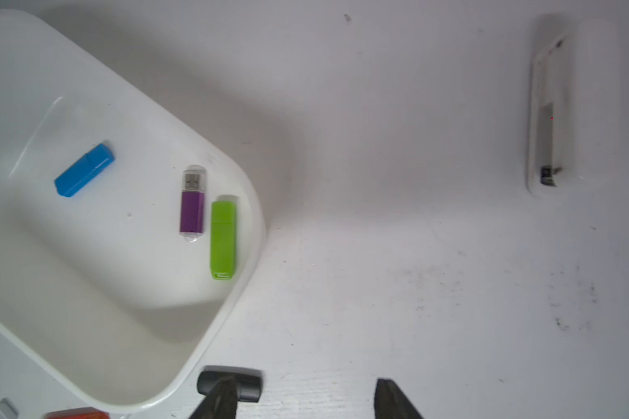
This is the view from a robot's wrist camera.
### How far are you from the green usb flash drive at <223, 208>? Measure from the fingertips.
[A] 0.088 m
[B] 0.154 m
B

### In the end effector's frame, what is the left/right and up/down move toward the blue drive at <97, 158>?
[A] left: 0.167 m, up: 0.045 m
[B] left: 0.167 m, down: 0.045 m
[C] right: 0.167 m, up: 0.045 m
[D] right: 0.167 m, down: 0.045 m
A

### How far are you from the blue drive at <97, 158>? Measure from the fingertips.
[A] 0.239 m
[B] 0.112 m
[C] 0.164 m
A

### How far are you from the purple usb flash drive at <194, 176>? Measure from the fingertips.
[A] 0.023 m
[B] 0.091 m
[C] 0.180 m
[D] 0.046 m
C

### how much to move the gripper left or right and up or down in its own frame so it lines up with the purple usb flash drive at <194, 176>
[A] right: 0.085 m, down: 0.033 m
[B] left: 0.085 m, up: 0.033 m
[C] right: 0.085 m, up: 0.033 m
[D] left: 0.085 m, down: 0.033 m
B

